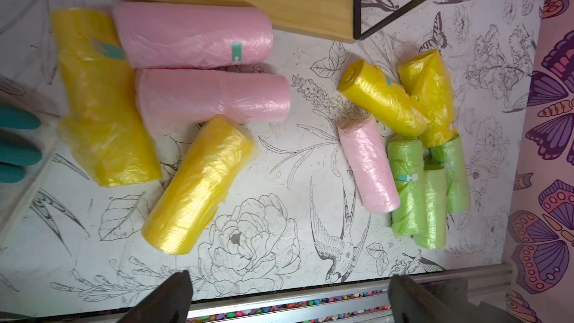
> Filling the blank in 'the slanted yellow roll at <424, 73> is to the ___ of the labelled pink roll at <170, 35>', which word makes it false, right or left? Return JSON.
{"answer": "left"}
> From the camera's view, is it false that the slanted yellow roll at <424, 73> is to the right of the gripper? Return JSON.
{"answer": "no"}
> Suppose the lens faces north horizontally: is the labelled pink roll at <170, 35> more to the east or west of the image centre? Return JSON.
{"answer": "west"}
